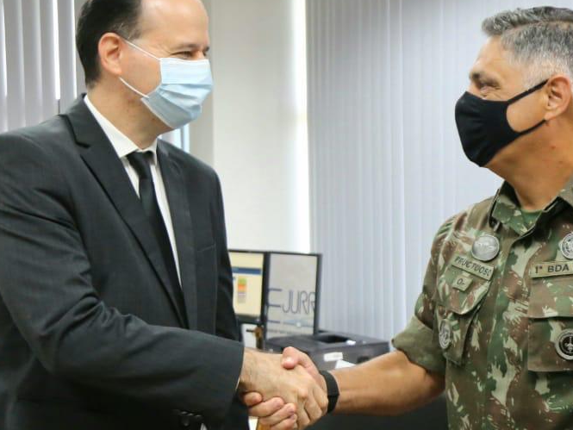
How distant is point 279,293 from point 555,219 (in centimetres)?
286

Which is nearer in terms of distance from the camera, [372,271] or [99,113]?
[99,113]

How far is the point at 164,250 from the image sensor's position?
1.63 meters

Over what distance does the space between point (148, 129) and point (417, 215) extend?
8.24 feet

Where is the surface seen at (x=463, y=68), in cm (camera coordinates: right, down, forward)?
(75, -62, 384)

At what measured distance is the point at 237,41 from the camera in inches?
193

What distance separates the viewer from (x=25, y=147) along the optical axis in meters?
1.54

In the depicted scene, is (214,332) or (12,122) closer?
(214,332)

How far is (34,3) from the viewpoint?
4772 mm

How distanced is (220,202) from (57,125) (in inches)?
14.9

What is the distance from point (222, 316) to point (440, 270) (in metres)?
0.47

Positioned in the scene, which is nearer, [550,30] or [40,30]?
[550,30]

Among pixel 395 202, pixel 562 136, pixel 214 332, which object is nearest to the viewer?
pixel 562 136

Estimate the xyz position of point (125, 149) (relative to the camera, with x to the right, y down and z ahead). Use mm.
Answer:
(-293, -118, 1686)

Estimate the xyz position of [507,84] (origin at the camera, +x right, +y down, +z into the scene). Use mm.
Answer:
(376, -223, 1546)

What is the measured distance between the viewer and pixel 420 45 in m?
4.07

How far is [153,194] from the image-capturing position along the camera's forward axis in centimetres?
169

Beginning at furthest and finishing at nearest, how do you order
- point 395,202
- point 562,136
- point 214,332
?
point 395,202, point 214,332, point 562,136

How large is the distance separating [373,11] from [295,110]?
0.88m

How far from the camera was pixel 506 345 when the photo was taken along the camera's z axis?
1.41 meters

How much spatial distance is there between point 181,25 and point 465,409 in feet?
2.95

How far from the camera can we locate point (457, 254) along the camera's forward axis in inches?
62.6

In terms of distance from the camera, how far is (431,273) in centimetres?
167
